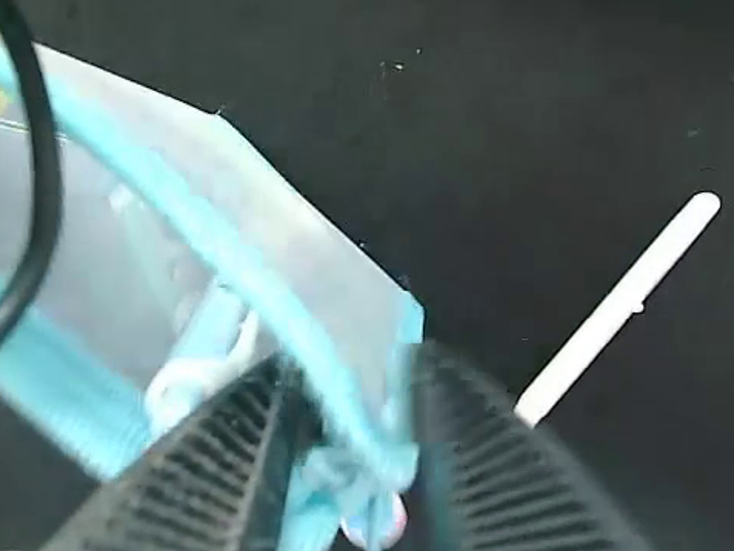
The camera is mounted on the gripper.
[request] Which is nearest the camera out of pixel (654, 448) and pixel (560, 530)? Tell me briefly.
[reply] It's pixel (560, 530).
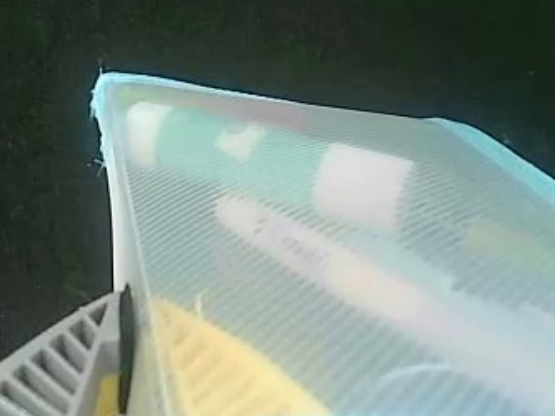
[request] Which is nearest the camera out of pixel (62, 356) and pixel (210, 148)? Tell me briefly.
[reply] It's pixel (62, 356).
